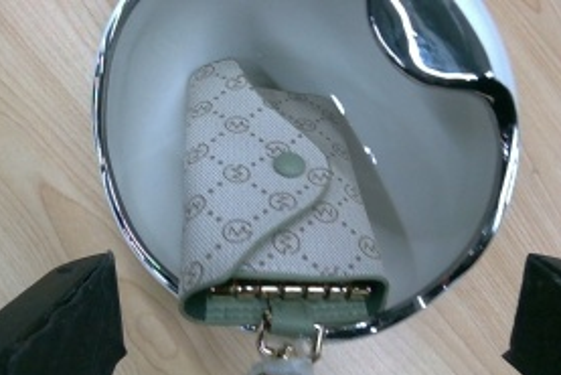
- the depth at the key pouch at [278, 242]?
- Estimated at 13.0 centimetres.
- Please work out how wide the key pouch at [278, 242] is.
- Probably around 5.9 centimetres.
